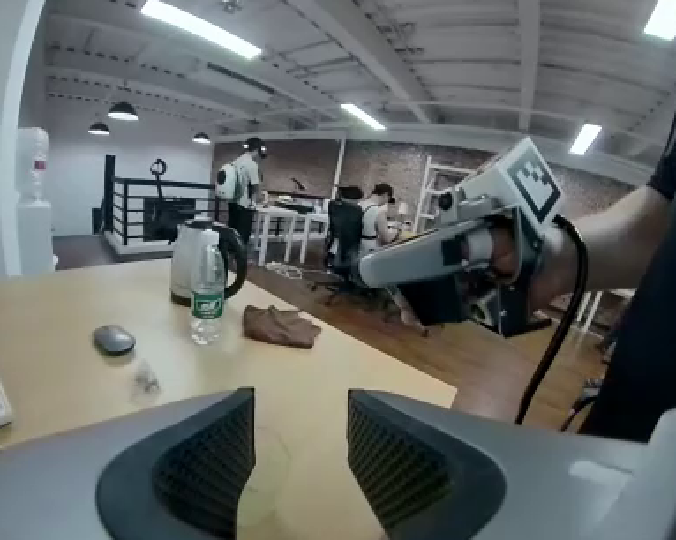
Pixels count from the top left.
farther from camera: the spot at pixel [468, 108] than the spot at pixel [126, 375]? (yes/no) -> yes
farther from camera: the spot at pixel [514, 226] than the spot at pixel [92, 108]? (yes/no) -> no
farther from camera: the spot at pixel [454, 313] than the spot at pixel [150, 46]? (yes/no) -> no
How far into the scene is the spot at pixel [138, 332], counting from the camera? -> It's 44.8 centimetres away.
